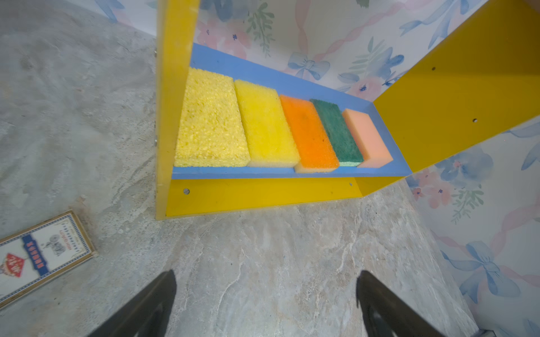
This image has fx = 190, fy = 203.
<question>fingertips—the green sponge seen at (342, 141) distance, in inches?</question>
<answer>Roughly 10.5in.</answer>
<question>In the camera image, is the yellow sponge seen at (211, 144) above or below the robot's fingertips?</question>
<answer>Above.</answer>
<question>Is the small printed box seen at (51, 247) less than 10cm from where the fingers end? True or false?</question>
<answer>False.</answer>
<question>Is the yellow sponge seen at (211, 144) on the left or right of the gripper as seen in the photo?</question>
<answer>Left.</answer>
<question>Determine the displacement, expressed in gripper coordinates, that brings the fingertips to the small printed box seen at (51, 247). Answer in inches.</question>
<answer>Left 9.2in, down 2.9in, forward 3.6in.</answer>
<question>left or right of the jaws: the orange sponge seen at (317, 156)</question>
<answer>Right.</answer>
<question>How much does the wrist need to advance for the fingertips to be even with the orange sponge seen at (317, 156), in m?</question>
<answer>Roughly 0.179m.</answer>
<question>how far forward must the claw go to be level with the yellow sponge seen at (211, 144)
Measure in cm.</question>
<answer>Roughly 12.4cm.</answer>
